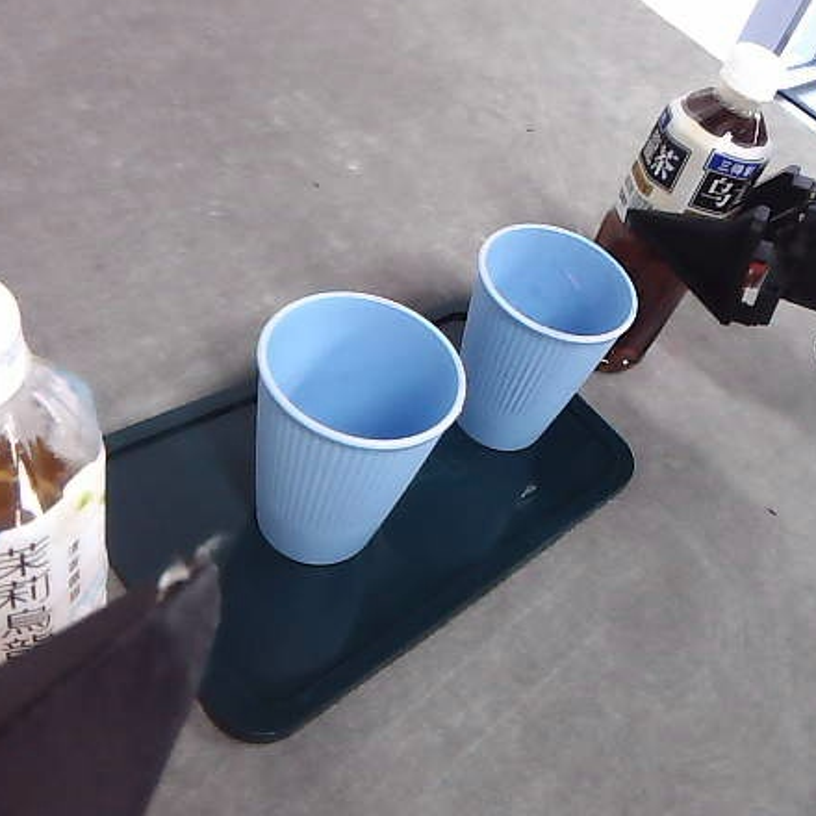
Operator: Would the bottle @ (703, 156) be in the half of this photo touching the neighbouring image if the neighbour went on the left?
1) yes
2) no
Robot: 2)
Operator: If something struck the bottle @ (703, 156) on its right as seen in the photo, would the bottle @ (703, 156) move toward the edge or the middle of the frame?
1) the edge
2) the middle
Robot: 2)
